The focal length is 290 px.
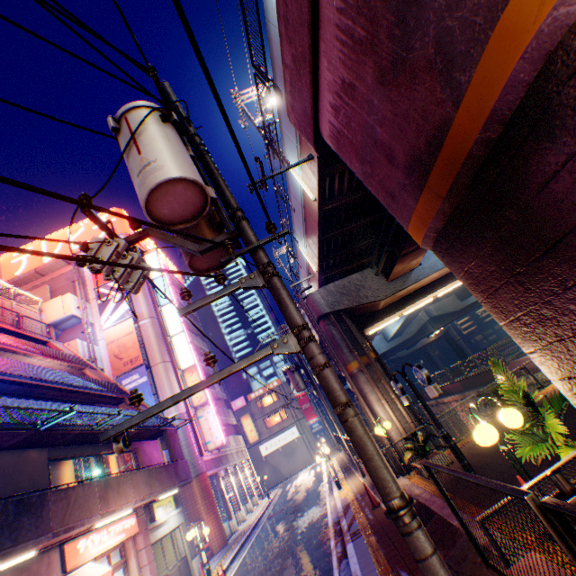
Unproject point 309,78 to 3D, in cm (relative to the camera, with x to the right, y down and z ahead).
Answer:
(37, -366, 504)

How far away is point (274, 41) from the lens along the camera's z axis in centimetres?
730

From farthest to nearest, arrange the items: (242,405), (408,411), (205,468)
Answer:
(242,405)
(205,468)
(408,411)

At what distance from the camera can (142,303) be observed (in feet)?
87.6

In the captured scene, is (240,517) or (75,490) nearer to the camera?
(75,490)

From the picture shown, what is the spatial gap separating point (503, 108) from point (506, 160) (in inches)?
18.2

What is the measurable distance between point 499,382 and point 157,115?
737 cm

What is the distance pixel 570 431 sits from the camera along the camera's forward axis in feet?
24.8

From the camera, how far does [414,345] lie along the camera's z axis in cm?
6059

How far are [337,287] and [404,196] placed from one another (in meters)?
11.6

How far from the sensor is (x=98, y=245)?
362 centimetres

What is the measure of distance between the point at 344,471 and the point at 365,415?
8.85m

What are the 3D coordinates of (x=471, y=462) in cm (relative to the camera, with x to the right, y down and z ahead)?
(587, 558, 923)

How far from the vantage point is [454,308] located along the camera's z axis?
37.1m

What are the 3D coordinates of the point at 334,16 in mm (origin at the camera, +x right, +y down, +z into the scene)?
(625, -3656, 3881)

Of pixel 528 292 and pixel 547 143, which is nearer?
pixel 547 143

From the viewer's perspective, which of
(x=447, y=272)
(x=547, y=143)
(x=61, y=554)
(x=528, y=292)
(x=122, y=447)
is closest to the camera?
(x=547, y=143)

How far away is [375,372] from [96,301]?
1025 inches

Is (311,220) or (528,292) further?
(311,220)

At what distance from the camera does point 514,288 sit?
3.32m

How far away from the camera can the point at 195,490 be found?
65.0ft

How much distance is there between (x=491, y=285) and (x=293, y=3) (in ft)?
16.6

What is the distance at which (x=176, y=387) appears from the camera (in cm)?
2353
